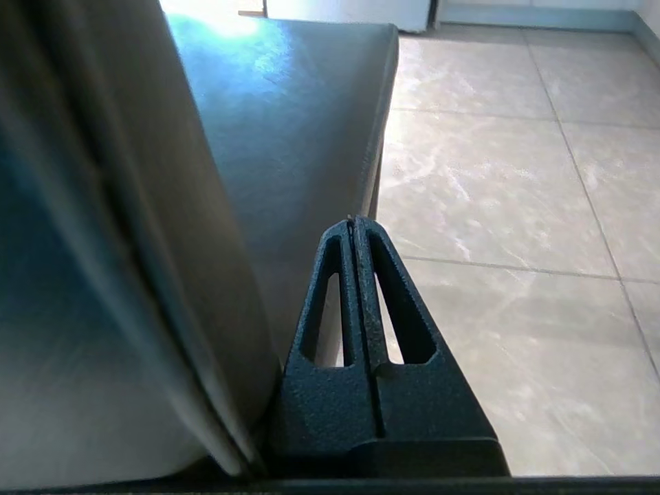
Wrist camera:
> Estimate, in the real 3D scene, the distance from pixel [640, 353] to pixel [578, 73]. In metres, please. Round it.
1.14 metres.
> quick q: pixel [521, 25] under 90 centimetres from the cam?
No.
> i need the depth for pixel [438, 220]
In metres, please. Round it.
1.07 metres.
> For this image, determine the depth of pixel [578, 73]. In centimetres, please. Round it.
156 centimetres.
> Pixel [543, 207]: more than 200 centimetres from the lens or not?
No.
